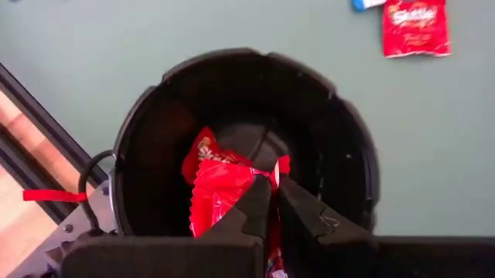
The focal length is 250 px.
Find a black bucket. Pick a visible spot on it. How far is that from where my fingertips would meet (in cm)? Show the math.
Where the fingertips would meet: at (272, 184), depth ≈ 11.0 cm
Black bucket: at (246, 93), depth ≈ 20.7 cm
Forward = object depth − fingertip depth = 20.7 − 11.0 = 9.7 cm
Right of the fingertips ≈ -1.3 cm
Down from the fingertips ≈ -5.9 cm
Distance = √(forward² + right² + down²) = √(9.7² + (-1.3)² + (-5.9)²) = 11.4 cm
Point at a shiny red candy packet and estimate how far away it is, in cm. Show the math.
Pixel: (414, 18)
Edges: (383, 29), (447, 27)
Span in the image = √((447 − 383)² + (29 − 27)²) = 64 px
Physical span ≈ 7.9 cm
Depth = focal length × physical span ÷ span in the image = 250 × 7.9 ÷ 64 = 30.9 cm
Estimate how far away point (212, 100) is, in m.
0.21
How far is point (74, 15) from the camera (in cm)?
30.3
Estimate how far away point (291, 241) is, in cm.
7.6
